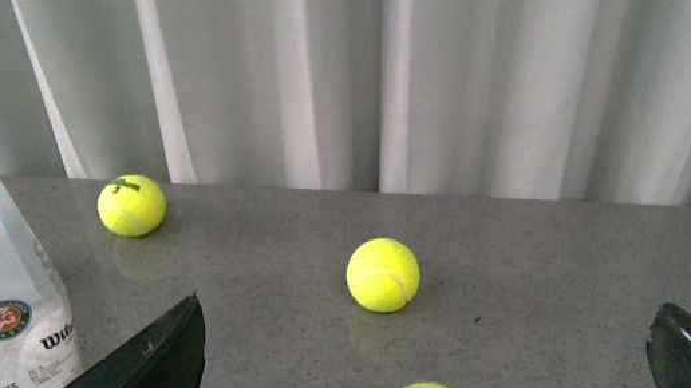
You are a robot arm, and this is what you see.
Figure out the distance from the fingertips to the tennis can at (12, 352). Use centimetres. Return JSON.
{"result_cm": 27.3}
